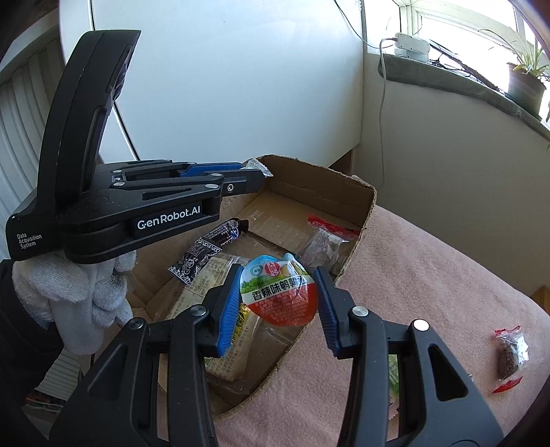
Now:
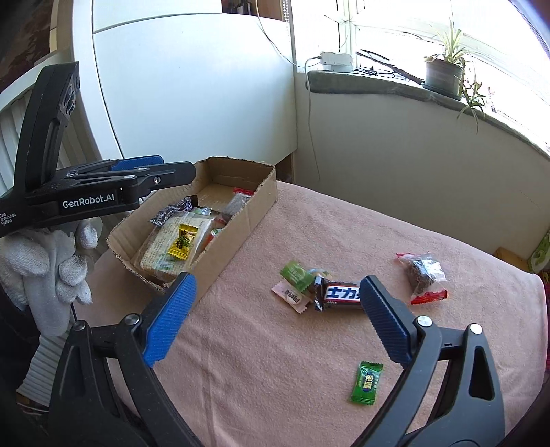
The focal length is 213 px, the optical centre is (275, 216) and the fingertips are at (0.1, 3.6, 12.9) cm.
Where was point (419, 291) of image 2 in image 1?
[503, 379]
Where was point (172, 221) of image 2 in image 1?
[209, 273]
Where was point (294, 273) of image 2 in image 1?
[393, 369]
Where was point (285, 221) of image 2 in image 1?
[380, 275]
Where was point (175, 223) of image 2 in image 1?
[215, 277]
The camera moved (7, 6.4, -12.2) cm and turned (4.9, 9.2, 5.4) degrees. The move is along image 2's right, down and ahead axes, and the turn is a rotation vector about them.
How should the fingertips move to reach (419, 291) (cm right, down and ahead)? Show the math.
Same point in image 1: (503, 379)
Lens distortion: too large to triangulate
Estimated depth ≈ 20.2 cm
Right of the camera ≈ 17.4 cm
Down from the camera ≈ 9.0 cm
Offset = (right, down, depth) - fingertips = (17.4, 9.0, 20.2) - (0.1, 3.6, 12.9) = (17.3, 5.4, 7.3) cm
Between the fingers? no
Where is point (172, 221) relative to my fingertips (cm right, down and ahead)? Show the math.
Same point in image 1: (209, 273)
Lens distortion: small
Without the rotation = (209, 273) rotated by (-4.9, -9.2, -5.4) degrees = (174, 306)
Parallax in y = 306 - 221 = 85 px
Pixels from centre = 306 - 216 = 90 px
Depth = (focal length * move down - pixels from centre * move ahead) / parallax = (213 * 6.4 - 90 * (-12.2)) / 85 = (1363.2 - (-1098)) / 85 = 2461.2 / 85 = 29.0 cm
Right of the camera ≈ -15.4 cm
Down from the camera ≈ 0.7 cm
Offset = (right, down, depth) - fingertips = (-15.4, 0.7, 29.0) - (0.1, 3.6, 12.9) = (-15.5, -2.9, 16.1) cm
Between the fingers? no
